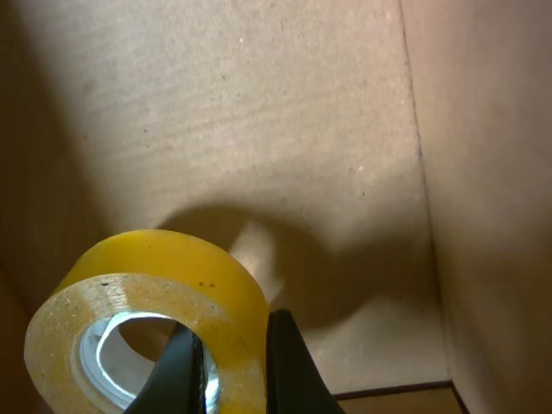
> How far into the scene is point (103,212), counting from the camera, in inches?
4.5 inches.
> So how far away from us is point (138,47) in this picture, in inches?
3.8 inches.
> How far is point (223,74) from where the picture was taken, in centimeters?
10.0 centimeters.
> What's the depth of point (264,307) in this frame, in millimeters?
95 millimeters.
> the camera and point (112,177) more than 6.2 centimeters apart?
Yes.
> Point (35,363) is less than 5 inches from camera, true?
Yes.
